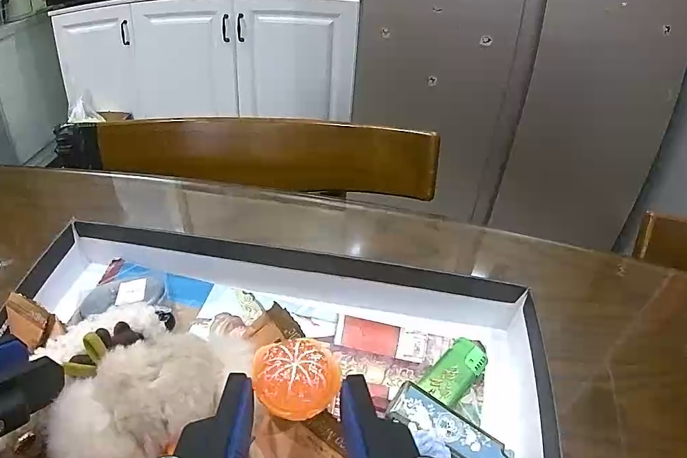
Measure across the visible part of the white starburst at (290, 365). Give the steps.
Actual size ≈ 1.7 cm
Edge pixels: (268, 353), (321, 381)
Size in the image = √((321 - 268)² + (381 - 353)²) = 60 px
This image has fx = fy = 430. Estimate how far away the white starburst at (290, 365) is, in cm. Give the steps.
Depth = focal length · actual size / size in the image = 430 · 1.7 / 60 = 12.2 cm
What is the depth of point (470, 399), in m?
0.215
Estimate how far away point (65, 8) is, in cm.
136.8
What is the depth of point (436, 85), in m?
0.967
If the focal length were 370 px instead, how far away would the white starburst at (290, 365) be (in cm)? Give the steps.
Depth = focal length · actual size / size in the image = 370 · 1.7 / 60 = 10.5 cm
